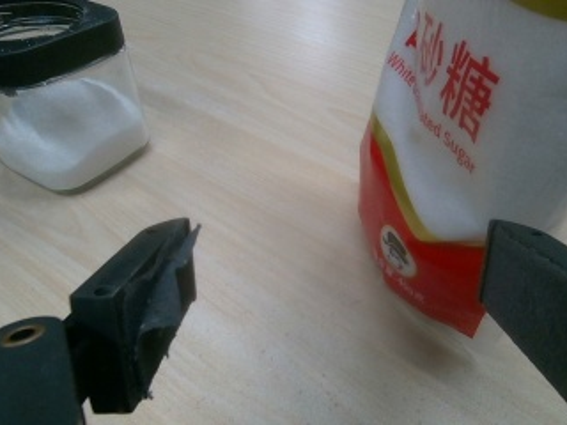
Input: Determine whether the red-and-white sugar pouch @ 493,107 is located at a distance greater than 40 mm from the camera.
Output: Yes.
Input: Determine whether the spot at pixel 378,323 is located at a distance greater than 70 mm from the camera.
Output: Yes.
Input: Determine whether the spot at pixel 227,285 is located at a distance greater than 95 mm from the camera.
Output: Yes.
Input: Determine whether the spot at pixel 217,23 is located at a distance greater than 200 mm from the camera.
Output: Yes.
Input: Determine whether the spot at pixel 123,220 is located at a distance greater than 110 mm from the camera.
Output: Yes.
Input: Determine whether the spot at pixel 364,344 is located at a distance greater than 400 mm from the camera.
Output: No.
